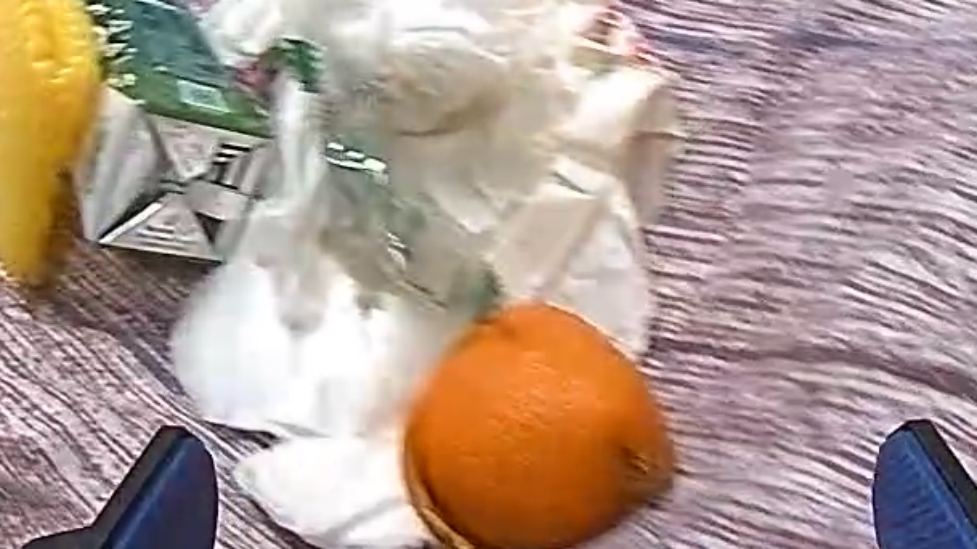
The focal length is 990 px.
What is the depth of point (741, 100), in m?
0.248
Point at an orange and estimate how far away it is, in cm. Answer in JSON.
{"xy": [531, 437], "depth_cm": 18.9}
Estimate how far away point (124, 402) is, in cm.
26.0
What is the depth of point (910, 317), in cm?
18.0
